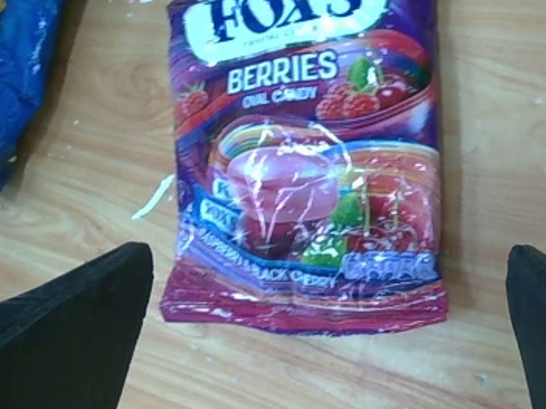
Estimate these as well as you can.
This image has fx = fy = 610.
Could you estimate how far point (270, 251) is from the camera? [inches] Roughly is fine.
10 inches
How far from the camera would you say point (100, 191) is? [inches] Roughly is fine.
13 inches
If I'm looking through this camera, how far away is point (472, 194)? [inches] Roughly is fine.
9 inches
